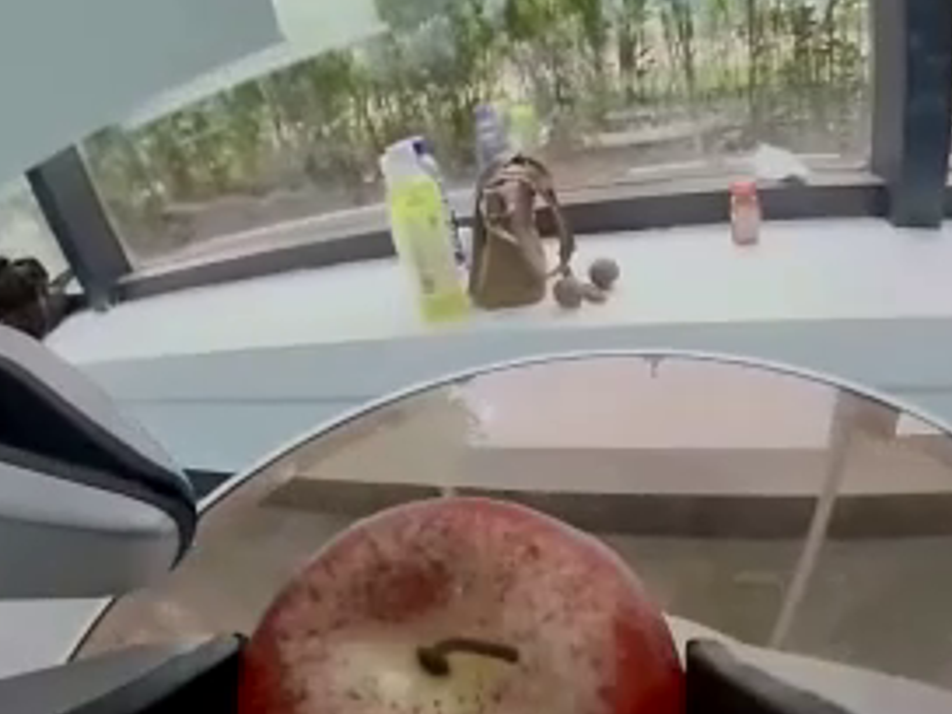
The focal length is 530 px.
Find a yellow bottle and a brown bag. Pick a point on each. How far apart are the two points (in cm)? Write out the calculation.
Yellow bottle: at (418, 225), depth ≈ 65.1 cm
Brown bag: at (519, 232), depth ≈ 63.5 cm
Offset across the image ≈ 12.7 cm
Depth offset = 65.1 - 63.5 = 1.6 cm
Distance = √(offset across the image² + depth offset²) = √(12.7² + 1.6²) = 12.8 cm
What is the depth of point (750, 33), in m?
0.69
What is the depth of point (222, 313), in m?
1.01
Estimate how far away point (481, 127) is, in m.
0.92
